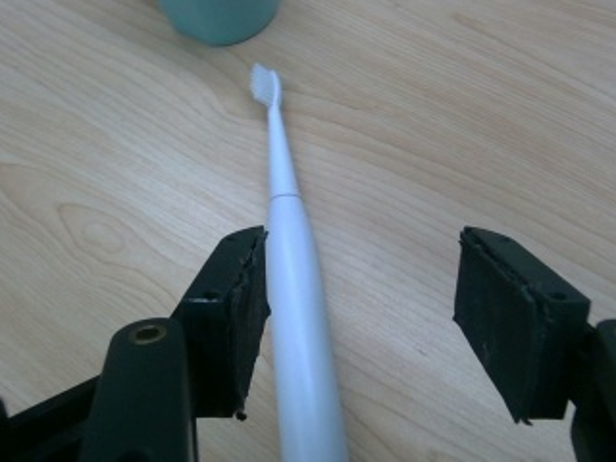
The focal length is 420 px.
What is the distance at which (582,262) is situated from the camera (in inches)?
7.50

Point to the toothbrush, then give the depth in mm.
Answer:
(291, 280), 180 mm

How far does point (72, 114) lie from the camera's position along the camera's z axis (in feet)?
0.81

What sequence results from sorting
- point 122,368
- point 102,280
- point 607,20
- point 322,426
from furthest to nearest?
point 607,20 > point 102,280 > point 322,426 > point 122,368

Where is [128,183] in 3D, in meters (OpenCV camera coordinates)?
(-0.095, -0.025, 0.225)

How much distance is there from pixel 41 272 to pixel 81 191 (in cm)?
4.6

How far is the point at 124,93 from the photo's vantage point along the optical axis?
0.25 meters

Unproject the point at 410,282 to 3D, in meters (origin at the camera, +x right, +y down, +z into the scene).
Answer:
(0.048, 0.024, 0.193)

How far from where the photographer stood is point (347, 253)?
0.658 ft

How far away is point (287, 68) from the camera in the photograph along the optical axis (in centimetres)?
24.7

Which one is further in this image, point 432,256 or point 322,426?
point 432,256

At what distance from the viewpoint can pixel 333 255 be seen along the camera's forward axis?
20.1 cm

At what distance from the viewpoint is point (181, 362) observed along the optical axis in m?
0.06

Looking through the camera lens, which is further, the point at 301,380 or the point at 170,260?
the point at 170,260

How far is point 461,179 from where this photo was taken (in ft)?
0.69

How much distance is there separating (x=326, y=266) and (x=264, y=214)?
1.64 inches

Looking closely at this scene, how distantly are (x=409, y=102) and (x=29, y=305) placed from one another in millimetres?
219

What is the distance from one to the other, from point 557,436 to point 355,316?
0.10 m
